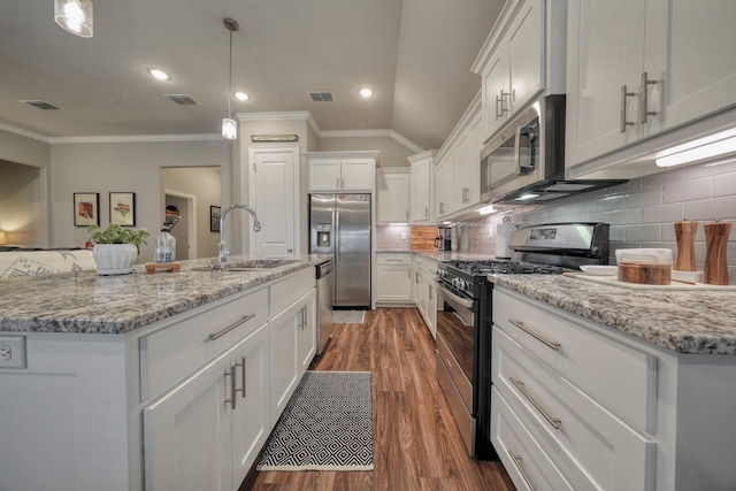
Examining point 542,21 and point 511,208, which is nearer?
point 542,21

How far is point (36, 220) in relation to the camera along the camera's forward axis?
512 cm

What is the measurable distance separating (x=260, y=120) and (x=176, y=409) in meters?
4.33

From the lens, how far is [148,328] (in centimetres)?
66

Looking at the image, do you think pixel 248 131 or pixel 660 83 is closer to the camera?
pixel 660 83

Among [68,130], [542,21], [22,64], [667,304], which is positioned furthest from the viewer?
[68,130]

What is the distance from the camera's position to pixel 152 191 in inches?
201

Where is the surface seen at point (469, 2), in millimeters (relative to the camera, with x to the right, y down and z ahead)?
(701, -1671, 2016)

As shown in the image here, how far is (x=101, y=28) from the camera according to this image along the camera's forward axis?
2.60 meters

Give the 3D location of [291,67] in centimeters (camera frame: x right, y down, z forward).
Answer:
(-84, -195, 320)

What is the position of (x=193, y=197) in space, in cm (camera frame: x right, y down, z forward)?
(-384, -107, 646)

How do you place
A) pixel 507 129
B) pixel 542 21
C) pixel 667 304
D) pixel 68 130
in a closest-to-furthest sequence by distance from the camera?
pixel 667 304, pixel 542 21, pixel 507 129, pixel 68 130

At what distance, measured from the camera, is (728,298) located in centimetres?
77

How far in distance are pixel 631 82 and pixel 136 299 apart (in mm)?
1559

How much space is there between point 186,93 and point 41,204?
3.86 meters

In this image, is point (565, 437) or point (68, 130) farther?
point (68, 130)

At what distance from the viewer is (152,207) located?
5.12 metres

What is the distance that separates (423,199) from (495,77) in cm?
249

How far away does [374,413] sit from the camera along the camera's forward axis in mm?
1747

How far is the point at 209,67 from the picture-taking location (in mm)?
3186

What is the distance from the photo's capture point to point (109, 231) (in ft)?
4.06

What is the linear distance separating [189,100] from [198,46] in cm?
127

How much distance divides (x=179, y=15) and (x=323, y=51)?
1236 millimetres
